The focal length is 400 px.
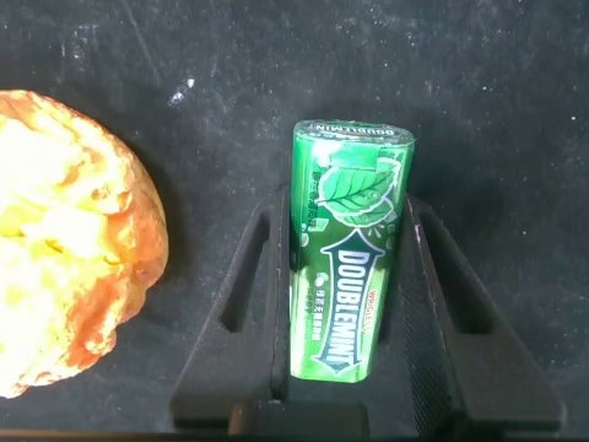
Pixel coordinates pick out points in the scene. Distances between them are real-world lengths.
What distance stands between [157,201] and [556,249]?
0.403 feet

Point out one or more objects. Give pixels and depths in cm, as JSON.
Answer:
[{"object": "slim green gum pack", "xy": [342, 251], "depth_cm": 11.0}]

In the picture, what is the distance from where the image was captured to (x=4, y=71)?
0.110 meters

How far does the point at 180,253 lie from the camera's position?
5.18 inches

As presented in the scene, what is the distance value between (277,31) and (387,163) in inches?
1.69

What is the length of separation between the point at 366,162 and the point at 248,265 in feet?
0.128

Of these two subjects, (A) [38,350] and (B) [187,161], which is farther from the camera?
(B) [187,161]

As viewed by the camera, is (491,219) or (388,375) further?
(388,375)

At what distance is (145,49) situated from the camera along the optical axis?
10.4cm

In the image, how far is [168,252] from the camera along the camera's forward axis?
0.132 metres

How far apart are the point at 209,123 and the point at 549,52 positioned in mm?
90

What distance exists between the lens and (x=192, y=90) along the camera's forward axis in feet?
0.354

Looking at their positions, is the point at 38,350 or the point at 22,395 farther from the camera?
the point at 22,395

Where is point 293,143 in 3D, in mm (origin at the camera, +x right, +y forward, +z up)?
(0, 106, 21)

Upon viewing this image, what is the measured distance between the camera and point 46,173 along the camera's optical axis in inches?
3.53

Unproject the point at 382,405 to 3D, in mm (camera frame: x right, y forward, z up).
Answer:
(35, 158, -74)

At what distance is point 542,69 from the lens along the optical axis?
0.324 feet

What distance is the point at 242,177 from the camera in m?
0.118
